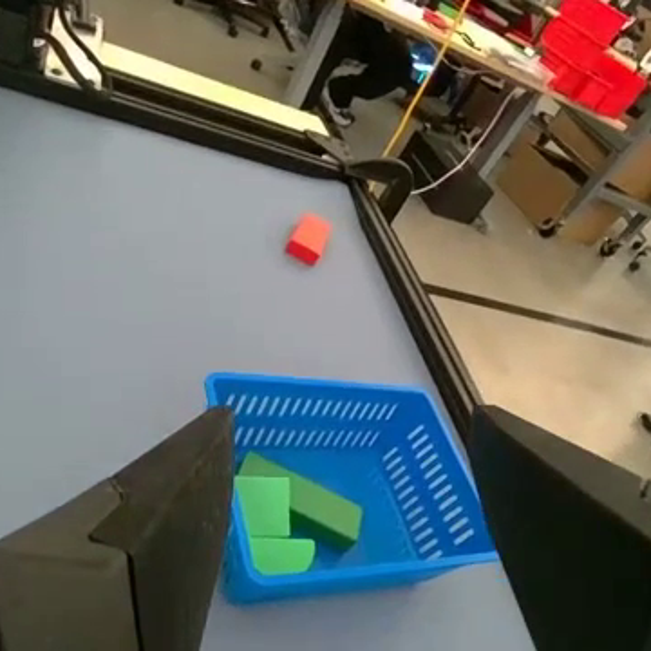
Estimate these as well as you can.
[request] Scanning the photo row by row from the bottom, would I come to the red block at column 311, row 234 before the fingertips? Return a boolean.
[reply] False.
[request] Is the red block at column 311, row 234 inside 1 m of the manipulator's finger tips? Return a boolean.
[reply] true
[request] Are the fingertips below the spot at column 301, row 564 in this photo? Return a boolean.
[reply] False.
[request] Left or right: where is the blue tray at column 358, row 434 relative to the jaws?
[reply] I'm going with right.
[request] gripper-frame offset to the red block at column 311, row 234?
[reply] Move the gripper 3 mm to the right, 51 mm down and 430 mm forward.
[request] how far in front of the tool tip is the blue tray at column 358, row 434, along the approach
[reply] I'd say 228 mm.
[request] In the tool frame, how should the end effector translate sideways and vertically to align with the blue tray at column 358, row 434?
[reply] To center the blue tray at column 358, row 434 on the tool axis, the gripper moves 29 mm to the right and 138 mm down.
